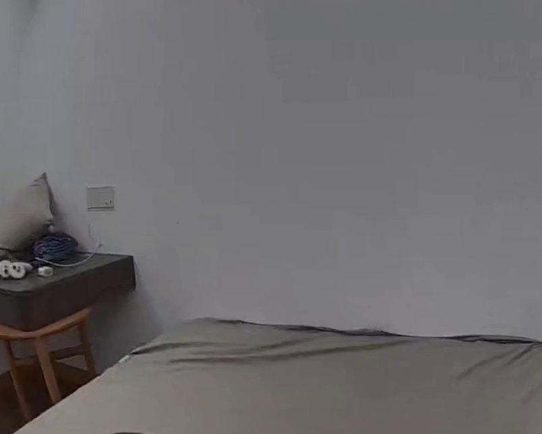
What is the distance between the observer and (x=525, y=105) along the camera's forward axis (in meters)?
1.047

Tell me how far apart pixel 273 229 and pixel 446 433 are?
911 mm

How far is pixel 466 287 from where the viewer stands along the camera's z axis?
1.164 meters

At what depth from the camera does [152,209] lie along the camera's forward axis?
159.2 centimetres

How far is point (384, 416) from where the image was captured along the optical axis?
78.1cm

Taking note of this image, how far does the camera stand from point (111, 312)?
5.705 feet

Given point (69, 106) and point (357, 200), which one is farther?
point (69, 106)

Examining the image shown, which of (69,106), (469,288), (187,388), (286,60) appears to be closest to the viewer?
(187,388)

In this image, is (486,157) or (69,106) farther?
(69,106)

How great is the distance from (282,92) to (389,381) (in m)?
1.026

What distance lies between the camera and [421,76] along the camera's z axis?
1.171 metres

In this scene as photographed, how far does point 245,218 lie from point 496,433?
108.7 centimetres

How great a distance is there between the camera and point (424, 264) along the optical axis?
3.979ft

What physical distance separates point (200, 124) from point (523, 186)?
1.206m

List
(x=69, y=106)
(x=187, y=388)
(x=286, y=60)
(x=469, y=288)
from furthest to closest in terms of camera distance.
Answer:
1. (x=69, y=106)
2. (x=286, y=60)
3. (x=469, y=288)
4. (x=187, y=388)

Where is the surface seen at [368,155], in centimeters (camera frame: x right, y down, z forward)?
(32.0, -21.3, 125.7)

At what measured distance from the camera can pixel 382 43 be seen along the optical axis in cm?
121.1

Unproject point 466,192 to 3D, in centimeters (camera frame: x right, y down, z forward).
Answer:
(63.5, -9.1, 114.4)

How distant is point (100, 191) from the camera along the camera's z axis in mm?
1695

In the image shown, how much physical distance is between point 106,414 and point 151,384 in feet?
0.581

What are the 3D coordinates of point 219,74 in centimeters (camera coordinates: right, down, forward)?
(-22.0, -54.4, 143.9)

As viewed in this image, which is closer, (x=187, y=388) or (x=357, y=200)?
(x=187, y=388)

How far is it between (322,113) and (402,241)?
1.726ft
